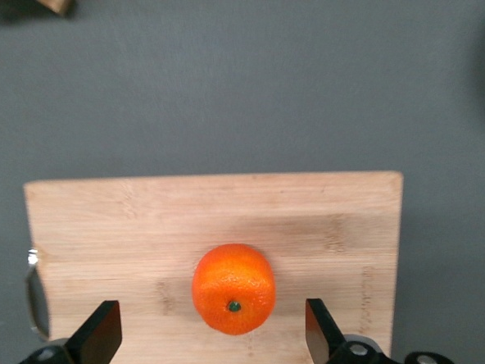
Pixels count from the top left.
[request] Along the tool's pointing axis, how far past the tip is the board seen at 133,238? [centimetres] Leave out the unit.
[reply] 12.3
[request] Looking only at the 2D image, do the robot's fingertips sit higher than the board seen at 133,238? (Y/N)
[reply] N.
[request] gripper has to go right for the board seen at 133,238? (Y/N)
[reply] N.
